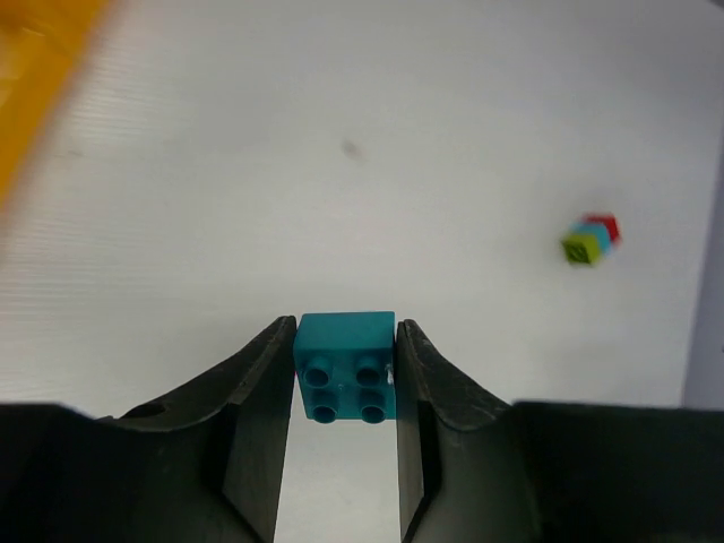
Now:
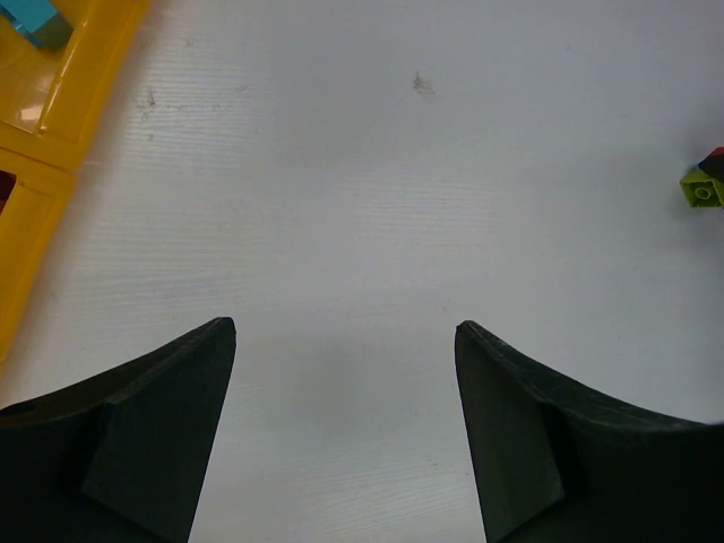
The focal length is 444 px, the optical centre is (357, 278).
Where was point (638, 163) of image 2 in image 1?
[528, 224]
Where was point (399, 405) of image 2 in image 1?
[317, 448]
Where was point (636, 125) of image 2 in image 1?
[527, 191]
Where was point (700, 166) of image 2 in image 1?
[574, 229]
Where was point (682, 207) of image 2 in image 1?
[560, 262]
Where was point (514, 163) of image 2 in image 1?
[427, 222]
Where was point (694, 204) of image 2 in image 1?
[569, 257]
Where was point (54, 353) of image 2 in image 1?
out of view
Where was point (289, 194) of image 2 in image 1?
[215, 249]
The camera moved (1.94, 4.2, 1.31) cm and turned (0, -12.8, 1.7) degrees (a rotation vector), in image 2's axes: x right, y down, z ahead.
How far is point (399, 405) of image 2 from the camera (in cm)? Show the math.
Same point in image 1: (317, 448)
Lens distortion: small
Without the rotation = (317, 448) rotated by (0, 12.8, -1.7) degrees = (422, 449)
Parallax in y = 449 - 405 = 44 px
Pixels from centre = 449 - 278 = 171 px
Depth = (focal length * move down - pixels from centre * move ahead) / parallax = (444 * 4.2 - 171 * 1.31) / 44 = (1864.8 - 224.01) / 44 = 1640.79 / 44 = 37.3 cm
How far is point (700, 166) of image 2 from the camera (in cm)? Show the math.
Same point in image 1: (574, 229)
Lens distortion: small
Without the rotation = (574, 229) rotated by (0, 12.8, -1.7) degrees = (713, 212)
Parallax in y = 212 - 166 = 46 px
Pixels from centre = 212 - 278 = -66 px
Depth = (focal length * move down - pixels from centre * move ahead) / parallax = (444 * 4.2 - (-66) * 1.31) / 46 = (1864.8 - (-86.46)) / 46 = 1951.26 / 46 = 42.4 cm
